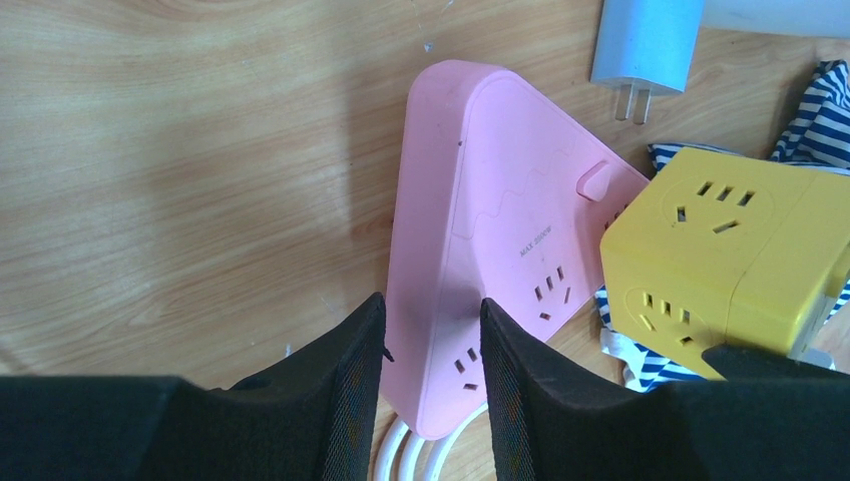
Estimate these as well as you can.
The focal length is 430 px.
Tapping the power strip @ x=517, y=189 on its left side as the camera sees it: will that move the power strip away from the charger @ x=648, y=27?
no
To get the power strip sliding away from the charger, which side of it do I hit, right or left, camera view?
right
